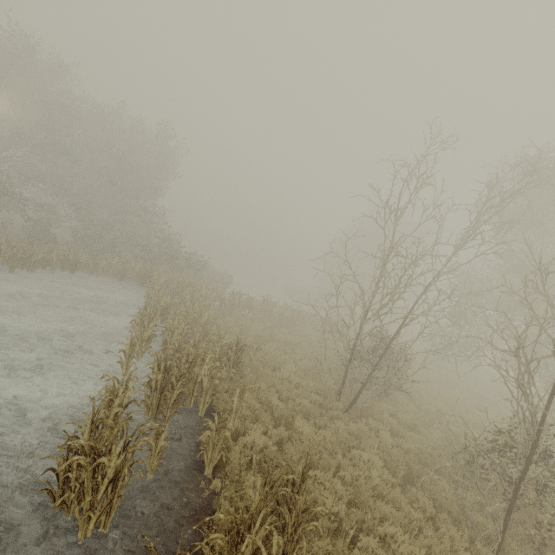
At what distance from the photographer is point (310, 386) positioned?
36.3 feet

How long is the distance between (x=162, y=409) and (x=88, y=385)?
105 inches

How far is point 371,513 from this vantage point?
18.3 feet

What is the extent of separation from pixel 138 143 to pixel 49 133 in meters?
7.66

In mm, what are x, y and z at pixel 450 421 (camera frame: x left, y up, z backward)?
(-8334, -6913, -13367)

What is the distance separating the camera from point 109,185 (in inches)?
1015

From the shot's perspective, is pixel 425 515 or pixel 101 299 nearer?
pixel 425 515

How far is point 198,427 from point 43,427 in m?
3.48

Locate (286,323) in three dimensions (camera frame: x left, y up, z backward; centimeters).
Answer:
(-70, -359, -2148)

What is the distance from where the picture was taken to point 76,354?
31.9 ft

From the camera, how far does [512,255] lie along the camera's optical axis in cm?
1861

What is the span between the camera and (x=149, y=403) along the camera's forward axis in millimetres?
7457

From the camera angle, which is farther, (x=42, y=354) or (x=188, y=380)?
(x=42, y=354)

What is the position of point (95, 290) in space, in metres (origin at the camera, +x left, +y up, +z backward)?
(11.55, -0.85, -17.64)

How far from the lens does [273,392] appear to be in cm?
1012

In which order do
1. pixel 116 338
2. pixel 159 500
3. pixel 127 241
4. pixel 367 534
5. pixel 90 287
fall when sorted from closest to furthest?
1. pixel 159 500
2. pixel 367 534
3. pixel 116 338
4. pixel 90 287
5. pixel 127 241

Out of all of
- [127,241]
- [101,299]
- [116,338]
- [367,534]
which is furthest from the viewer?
[127,241]

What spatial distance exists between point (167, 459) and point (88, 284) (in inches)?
639

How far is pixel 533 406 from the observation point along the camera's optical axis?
19.1 feet

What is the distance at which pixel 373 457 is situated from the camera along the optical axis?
7809 mm

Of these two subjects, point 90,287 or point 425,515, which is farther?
point 90,287

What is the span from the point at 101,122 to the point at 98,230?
35.6 feet
